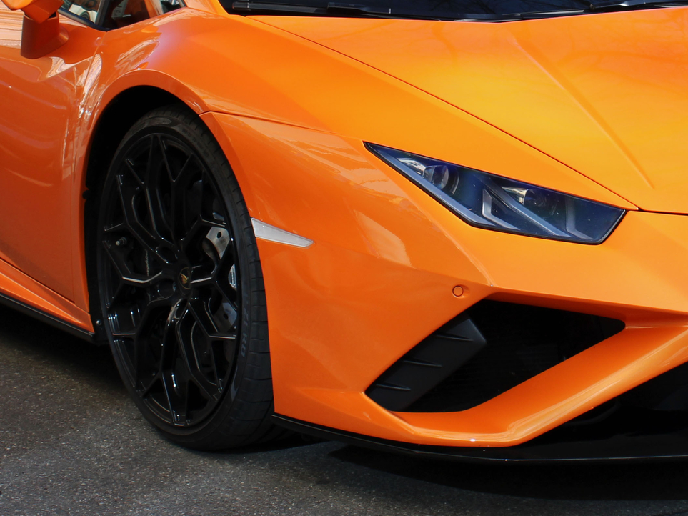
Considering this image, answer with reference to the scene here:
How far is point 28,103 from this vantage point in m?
4.33

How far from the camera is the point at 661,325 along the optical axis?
10.9 ft

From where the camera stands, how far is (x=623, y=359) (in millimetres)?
3335

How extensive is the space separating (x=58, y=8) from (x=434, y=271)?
4.40 ft

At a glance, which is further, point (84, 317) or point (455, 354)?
point (84, 317)

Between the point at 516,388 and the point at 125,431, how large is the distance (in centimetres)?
107

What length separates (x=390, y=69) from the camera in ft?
12.0

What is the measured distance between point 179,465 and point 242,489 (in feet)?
0.64

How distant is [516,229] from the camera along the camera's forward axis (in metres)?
3.36

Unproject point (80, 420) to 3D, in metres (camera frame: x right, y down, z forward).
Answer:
(-0.57, 0.35, 4.24)

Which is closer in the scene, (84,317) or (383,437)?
(383,437)

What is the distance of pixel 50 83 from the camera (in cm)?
428

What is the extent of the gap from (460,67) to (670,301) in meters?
0.68

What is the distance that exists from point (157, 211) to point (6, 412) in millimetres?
664

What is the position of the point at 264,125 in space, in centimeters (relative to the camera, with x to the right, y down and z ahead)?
(-15, -25, 367)

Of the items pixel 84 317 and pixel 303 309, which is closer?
pixel 303 309

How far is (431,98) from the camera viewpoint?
3567mm

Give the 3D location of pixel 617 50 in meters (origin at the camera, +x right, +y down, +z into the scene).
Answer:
(0.55, -0.41, 3.83)

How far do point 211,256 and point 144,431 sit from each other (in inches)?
20.0

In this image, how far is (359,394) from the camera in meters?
3.52

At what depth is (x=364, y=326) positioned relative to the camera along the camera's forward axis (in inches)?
137
